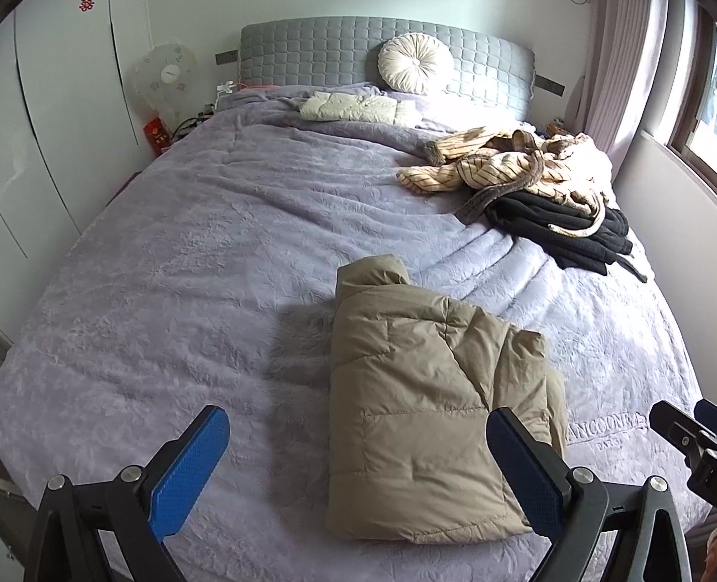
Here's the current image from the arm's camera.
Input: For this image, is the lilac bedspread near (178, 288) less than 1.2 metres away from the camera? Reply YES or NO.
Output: YES
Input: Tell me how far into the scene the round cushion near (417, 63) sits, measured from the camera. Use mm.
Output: ~1284 millimetres
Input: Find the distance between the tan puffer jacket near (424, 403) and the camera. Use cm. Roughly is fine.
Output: ~31 centimetres
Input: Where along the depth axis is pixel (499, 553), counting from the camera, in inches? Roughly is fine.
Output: ~10 inches
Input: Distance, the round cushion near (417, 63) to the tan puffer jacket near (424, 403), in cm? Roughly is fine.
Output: ~165 centimetres
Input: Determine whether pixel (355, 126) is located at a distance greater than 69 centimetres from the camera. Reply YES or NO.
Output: YES
